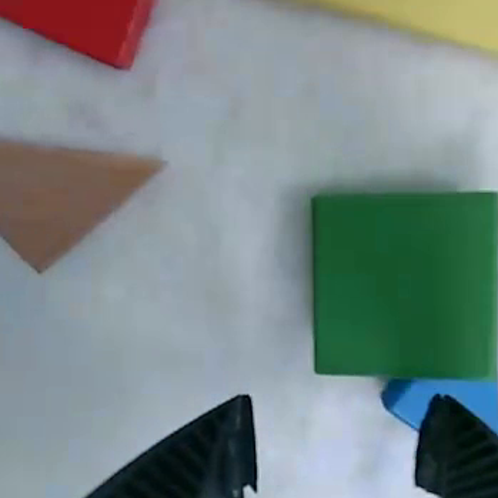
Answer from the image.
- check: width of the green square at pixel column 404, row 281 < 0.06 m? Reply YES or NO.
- YES
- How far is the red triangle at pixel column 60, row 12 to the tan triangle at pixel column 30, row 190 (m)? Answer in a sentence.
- The estimated distance from the tan triangle at pixel column 30, row 190 to the red triangle at pixel column 60, row 12 is 0.032 m.
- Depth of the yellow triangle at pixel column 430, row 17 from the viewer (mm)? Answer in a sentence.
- Measured from the camera, the yellow triangle at pixel column 430, row 17 is 114 mm away.
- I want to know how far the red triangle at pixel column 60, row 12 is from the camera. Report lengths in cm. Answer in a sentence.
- The range from the camera to the red triangle at pixel column 60, row 12 is 11.3 cm.
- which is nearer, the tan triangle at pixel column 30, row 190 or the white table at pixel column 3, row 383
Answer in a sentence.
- Of the tan triangle at pixel column 30, row 190 and the white table at pixel column 3, row 383, the one in front from the camera's view is the tan triangle.
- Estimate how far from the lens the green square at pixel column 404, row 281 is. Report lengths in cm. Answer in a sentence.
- Seen from the camera, the green square at pixel column 404, row 281 lies at a depth of 12.5 cm.
